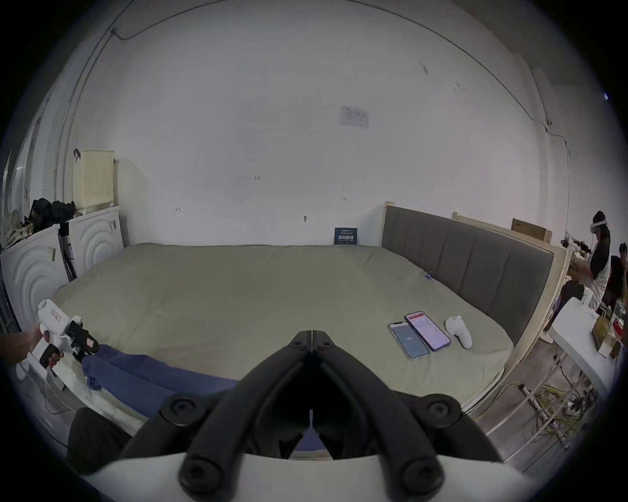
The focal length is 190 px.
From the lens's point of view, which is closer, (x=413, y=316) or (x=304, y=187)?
(x=413, y=316)

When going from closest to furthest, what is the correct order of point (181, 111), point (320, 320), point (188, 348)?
point (188, 348) < point (320, 320) < point (181, 111)

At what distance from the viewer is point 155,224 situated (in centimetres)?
112.4

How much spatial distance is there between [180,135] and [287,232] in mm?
1130

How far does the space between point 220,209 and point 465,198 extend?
87.61 inches

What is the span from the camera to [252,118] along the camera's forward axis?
102.2cm

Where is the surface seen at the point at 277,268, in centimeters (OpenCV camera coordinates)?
(-17.7, 8.2, 87.7)

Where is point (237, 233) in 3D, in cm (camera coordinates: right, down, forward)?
(-54.6, -12.8, 125.5)

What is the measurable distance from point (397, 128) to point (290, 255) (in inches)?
50.30

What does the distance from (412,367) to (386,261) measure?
2.194 ft

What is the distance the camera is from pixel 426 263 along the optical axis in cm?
80.3

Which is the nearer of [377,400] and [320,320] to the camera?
[377,400]

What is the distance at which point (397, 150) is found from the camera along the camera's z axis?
1227 mm

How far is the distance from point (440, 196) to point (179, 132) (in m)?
2.226

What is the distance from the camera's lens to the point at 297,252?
1121 millimetres

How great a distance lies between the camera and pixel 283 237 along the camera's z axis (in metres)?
1.313

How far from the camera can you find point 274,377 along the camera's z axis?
0.063 m

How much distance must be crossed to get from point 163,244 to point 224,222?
570mm

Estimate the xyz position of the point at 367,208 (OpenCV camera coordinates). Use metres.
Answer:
(0.401, -0.326, 1.337)

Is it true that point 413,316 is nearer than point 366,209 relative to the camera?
Yes

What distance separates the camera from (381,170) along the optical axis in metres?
1.262

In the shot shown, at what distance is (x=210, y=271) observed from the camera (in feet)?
2.552

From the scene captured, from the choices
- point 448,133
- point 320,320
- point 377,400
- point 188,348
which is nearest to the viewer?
point 377,400
